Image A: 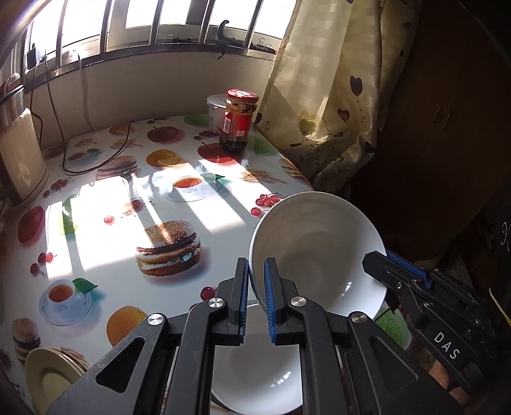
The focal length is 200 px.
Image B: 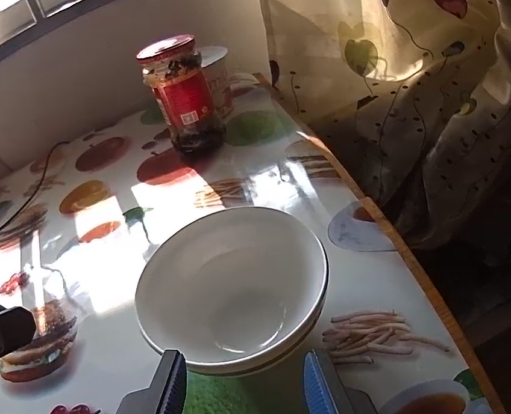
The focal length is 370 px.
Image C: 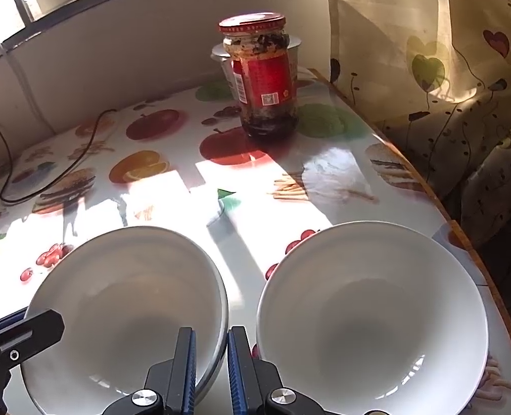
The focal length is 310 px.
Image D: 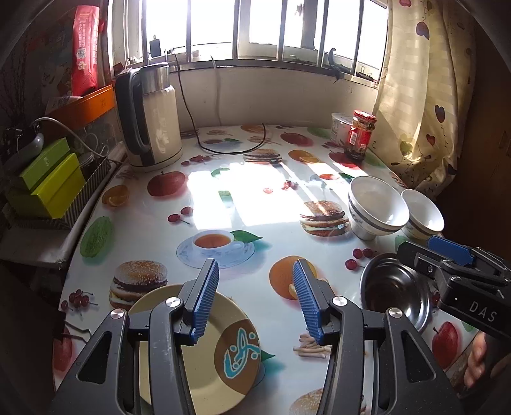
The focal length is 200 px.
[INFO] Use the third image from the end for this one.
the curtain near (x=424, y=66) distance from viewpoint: 43 centimeters
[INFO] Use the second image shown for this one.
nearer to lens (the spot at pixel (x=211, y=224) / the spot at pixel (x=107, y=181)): the spot at pixel (x=211, y=224)
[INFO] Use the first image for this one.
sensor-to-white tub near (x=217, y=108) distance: 40 centimeters
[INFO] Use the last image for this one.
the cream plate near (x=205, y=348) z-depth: 16 centimeters
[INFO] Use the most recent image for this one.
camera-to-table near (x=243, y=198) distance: 35 centimeters
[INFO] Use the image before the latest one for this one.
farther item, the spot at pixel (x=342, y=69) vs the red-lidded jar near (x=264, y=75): the spot at pixel (x=342, y=69)
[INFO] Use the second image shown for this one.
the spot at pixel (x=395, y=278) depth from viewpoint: 24 centimeters
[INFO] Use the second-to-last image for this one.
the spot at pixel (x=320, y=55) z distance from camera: 51 centimeters
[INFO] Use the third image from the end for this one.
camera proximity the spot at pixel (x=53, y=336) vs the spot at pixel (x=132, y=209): the spot at pixel (x=53, y=336)
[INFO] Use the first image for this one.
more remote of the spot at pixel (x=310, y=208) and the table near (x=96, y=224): the table near (x=96, y=224)
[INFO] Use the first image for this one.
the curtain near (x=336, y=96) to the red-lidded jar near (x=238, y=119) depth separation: 15 centimeters
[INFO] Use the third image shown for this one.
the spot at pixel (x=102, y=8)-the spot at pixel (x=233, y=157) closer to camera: the spot at pixel (x=233, y=157)
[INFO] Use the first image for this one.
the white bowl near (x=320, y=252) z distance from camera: 16 centimeters
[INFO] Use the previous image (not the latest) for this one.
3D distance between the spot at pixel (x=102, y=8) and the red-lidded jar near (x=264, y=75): 34 centimeters
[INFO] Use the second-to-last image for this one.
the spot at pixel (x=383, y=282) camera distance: 15 centimeters
